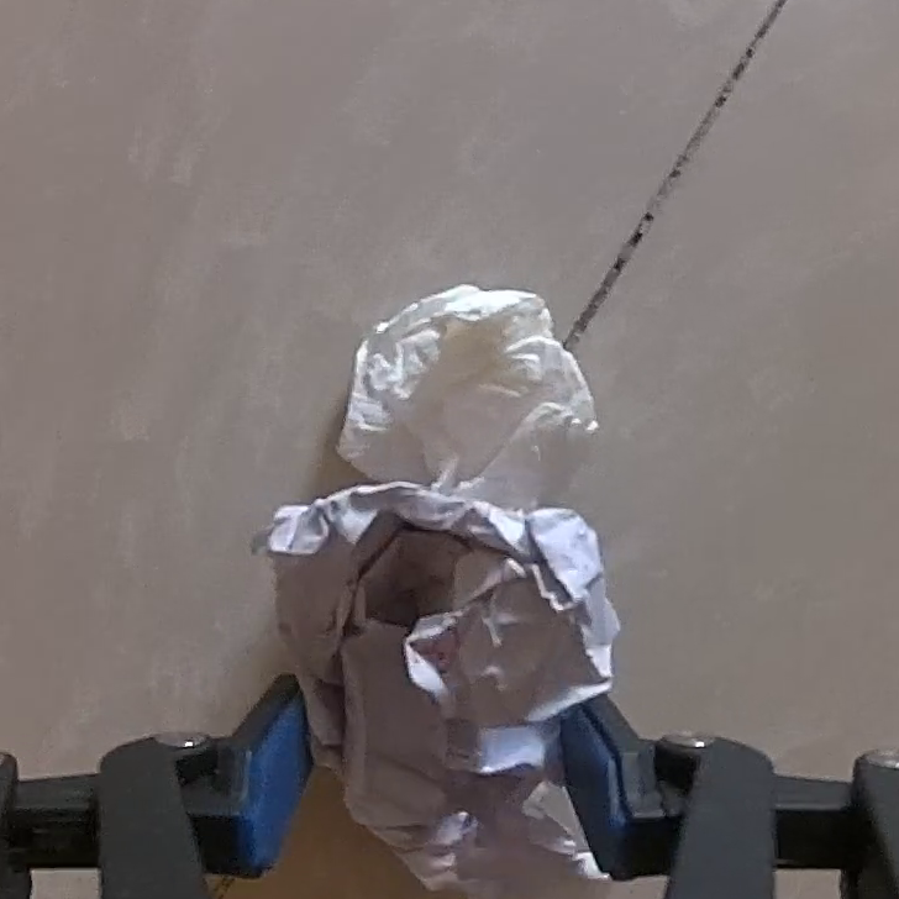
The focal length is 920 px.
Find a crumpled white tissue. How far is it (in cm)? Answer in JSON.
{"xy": [469, 380], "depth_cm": 17.0}
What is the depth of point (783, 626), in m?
0.187
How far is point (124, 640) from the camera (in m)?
0.170
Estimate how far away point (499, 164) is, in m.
0.207
